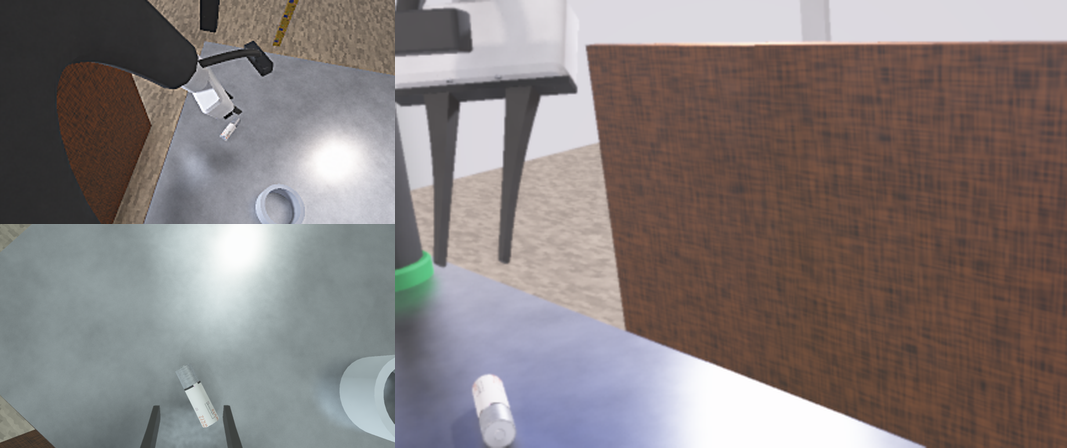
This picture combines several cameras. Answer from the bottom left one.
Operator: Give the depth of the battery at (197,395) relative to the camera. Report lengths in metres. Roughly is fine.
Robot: 0.22
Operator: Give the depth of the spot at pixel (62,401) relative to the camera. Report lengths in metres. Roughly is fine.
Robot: 0.24
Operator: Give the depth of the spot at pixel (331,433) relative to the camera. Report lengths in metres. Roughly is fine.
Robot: 0.24
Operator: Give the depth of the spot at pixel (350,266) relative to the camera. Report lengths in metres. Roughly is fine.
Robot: 0.28
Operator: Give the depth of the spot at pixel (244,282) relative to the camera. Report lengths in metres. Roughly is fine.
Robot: 0.27
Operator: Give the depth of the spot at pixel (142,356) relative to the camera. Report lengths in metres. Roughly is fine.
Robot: 0.25
